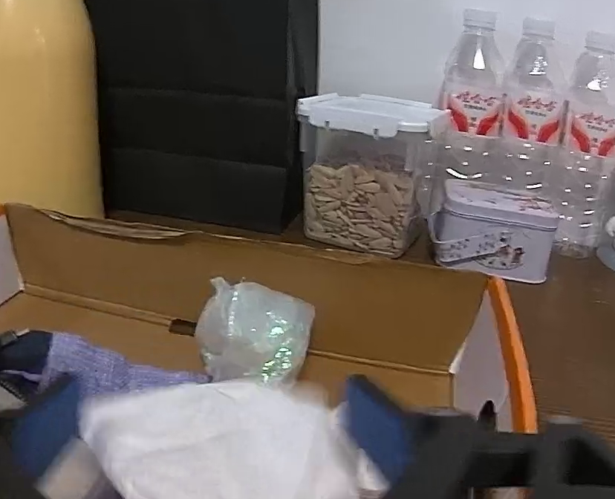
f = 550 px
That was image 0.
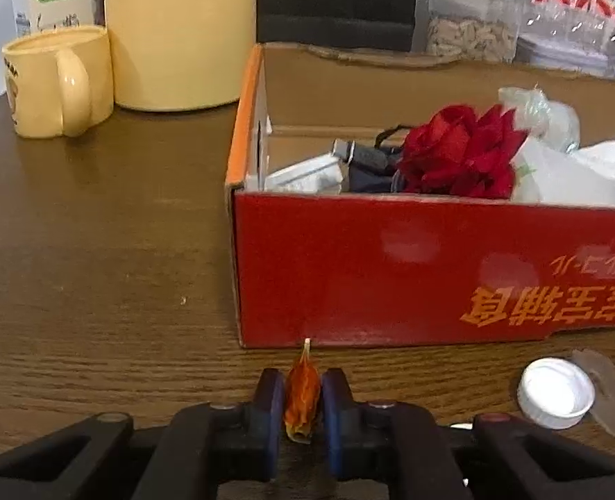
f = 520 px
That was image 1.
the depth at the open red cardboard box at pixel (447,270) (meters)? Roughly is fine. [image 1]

0.18 m.

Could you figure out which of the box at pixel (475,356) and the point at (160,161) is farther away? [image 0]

The point at (160,161).

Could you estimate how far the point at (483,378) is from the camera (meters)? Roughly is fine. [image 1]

0.19 m.

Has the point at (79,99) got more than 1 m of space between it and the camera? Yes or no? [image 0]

No.

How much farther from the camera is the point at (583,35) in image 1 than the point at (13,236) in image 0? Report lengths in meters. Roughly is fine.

0.22 m.

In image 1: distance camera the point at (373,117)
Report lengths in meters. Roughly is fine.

0.38 m.

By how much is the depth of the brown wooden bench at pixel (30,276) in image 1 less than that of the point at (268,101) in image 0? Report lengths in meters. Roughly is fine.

0.24 m.

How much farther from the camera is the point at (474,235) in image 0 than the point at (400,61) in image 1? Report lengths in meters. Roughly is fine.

0.10 m.

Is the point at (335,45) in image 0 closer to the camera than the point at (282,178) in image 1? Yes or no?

No.

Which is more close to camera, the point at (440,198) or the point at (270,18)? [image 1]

The point at (440,198).

